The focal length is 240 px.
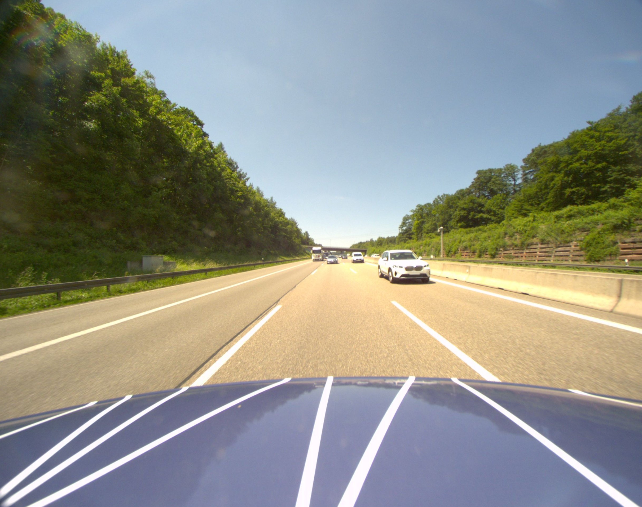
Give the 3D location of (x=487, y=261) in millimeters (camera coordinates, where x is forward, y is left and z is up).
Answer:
(38609, -27450, -1337)

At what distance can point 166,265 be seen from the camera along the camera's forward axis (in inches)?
772

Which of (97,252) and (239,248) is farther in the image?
(239,248)

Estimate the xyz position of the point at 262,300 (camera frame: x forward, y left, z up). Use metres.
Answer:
(9.19, 2.17, -1.79)

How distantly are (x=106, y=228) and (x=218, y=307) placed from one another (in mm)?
18234

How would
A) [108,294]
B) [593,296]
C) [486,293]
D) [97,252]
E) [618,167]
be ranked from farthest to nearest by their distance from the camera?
[618,167]
[97,252]
[108,294]
[486,293]
[593,296]

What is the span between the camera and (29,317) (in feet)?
25.7

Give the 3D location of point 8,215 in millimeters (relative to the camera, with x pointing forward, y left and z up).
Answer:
(13964, 17014, 2064)

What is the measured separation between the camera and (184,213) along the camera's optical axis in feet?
109

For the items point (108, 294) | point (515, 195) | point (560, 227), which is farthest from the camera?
point (515, 195)

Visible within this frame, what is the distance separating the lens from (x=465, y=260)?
45227 millimetres

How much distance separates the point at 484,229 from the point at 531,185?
70.1ft

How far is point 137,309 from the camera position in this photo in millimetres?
8435

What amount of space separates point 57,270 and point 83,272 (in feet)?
3.04

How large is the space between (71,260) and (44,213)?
21.8ft

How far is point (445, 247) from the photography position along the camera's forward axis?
204 feet

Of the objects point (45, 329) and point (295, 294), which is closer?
point (45, 329)

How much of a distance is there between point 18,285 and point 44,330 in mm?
6310

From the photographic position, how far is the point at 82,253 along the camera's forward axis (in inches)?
587

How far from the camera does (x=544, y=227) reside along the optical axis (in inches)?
1304

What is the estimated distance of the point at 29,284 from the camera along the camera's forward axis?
1000cm

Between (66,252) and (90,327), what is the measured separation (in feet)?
37.7

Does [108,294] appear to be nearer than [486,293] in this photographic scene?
No
